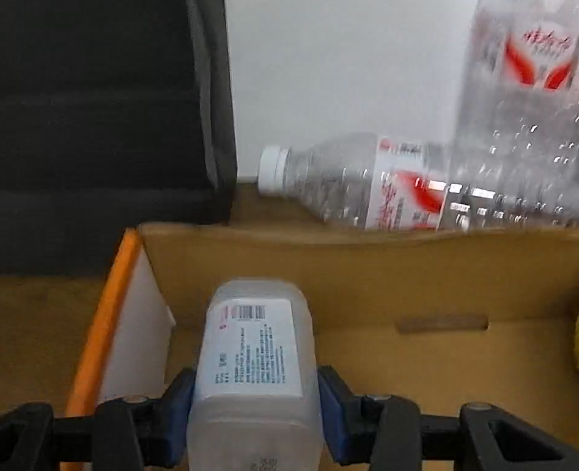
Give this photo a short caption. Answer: Gripper holding a labelled bottle at an open box
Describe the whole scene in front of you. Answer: My black gripper is holding a pale bottle with a printed white label over an open cardboard box. Behind the box, clear plastic bottles with red and white labels sit near a white wall. A large black object stands on the left.
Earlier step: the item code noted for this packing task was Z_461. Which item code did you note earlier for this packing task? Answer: The item code I noted was Z_461.
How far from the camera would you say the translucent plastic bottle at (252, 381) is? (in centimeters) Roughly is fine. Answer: Around 13 cm.
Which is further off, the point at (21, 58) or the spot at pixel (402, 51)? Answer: The spot at pixel (402, 51).
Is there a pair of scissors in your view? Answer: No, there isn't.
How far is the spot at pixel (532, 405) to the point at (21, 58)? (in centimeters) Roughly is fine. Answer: Around 32 cm.
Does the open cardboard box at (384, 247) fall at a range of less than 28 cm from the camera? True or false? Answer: True.
